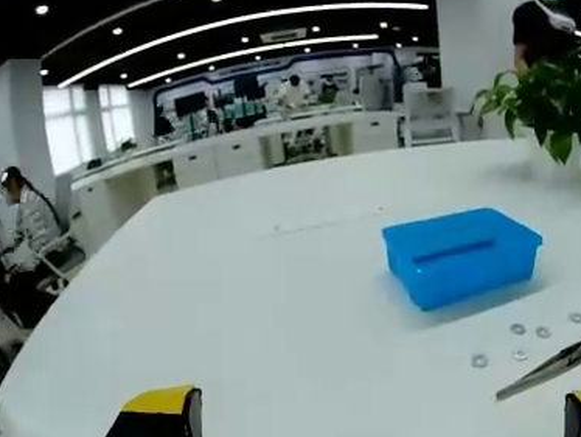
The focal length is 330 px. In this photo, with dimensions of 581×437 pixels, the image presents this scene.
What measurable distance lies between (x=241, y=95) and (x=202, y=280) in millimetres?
5076

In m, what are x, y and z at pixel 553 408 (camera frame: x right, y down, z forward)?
(0.186, 0.147, 0.155)

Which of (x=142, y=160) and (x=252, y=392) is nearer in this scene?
(x=252, y=392)

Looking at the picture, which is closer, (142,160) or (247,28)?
(142,160)

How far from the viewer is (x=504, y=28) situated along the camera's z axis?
2033mm

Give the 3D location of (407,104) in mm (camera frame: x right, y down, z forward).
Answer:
(946, -977, 2531)

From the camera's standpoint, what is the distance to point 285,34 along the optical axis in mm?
4754

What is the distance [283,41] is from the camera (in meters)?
4.811

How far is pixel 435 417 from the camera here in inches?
7.63

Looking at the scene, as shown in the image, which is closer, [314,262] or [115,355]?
[115,355]

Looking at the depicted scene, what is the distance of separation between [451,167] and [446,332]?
0.646 meters

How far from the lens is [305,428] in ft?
0.716

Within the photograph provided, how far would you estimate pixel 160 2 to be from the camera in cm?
317.3

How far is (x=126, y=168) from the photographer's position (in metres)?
2.877

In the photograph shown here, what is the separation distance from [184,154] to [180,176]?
0.598ft

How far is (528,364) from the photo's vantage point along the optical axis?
203mm

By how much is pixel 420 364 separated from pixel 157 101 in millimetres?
6047

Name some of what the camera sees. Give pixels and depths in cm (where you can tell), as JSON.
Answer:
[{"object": "metal tweezers", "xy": [547, 367], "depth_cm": 19.1}, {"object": "container", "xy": [462, 255]}]
